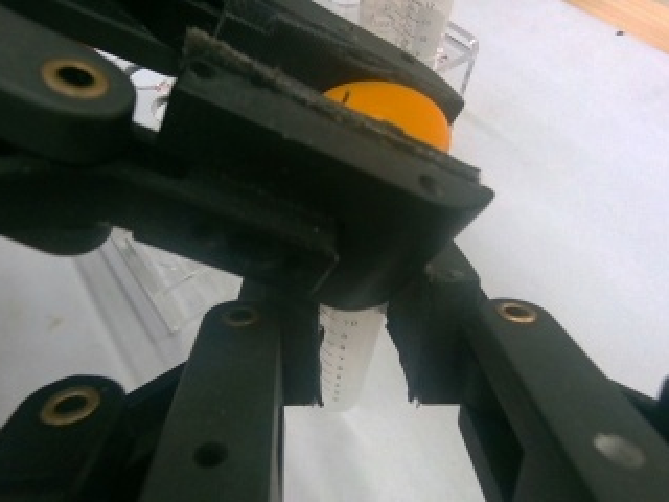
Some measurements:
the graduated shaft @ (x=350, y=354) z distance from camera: 0.103 m
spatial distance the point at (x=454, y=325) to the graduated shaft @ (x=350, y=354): 0.032 m
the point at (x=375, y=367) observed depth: 0.180 m
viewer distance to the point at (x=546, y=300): 0.199 m
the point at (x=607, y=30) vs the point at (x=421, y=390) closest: the point at (x=421, y=390)
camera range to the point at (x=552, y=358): 0.064 m
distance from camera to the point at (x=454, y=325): 0.079 m
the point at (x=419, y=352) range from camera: 0.081 m
